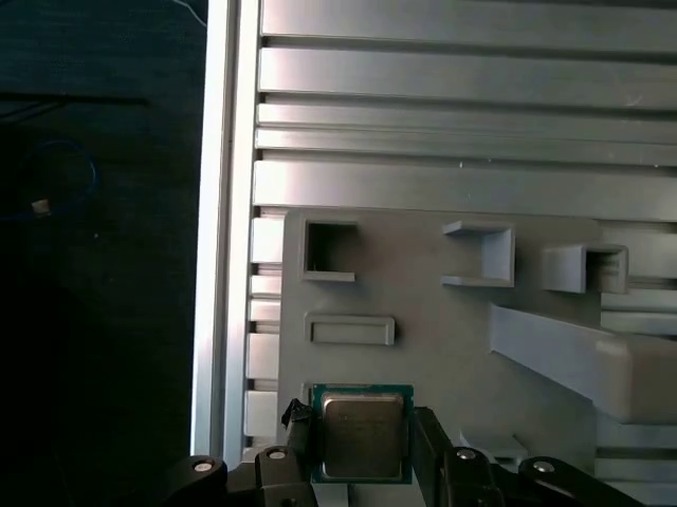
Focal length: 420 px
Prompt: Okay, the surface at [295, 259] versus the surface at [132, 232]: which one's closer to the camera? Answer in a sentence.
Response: That's the surface at [295, 259].

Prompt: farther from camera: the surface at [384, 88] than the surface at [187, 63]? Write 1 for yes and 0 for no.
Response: 0

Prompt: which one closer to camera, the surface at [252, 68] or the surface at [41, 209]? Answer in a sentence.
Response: The surface at [252, 68] is closest.

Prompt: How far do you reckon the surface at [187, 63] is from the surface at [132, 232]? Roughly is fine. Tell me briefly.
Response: approx 50cm

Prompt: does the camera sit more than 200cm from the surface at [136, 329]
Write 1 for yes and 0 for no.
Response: 0

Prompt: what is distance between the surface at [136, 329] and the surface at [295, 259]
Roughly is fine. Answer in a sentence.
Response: The distance is about 104cm.

